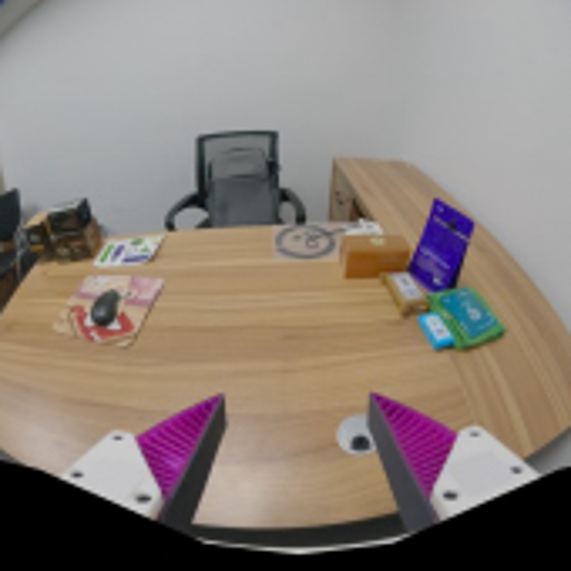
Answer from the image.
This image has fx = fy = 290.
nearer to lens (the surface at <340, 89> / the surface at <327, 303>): The surface at <327, 303>.
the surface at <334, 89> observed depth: 1.431 m.
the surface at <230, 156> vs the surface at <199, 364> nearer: The surface at <199, 364>.
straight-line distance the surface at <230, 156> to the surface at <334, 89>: 0.782 m.
